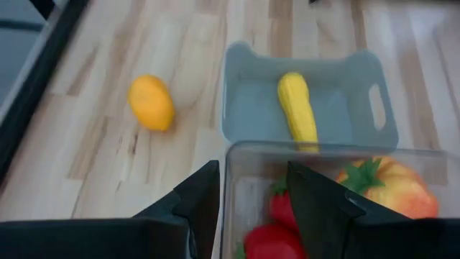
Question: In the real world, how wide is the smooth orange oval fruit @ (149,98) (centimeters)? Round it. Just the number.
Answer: 5

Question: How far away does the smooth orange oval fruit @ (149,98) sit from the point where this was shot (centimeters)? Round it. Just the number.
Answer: 28

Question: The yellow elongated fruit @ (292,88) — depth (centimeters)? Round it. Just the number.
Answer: 31

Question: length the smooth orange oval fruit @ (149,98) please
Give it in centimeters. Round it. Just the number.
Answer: 7

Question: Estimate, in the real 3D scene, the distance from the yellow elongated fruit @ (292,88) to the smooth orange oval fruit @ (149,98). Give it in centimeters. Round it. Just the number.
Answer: 19

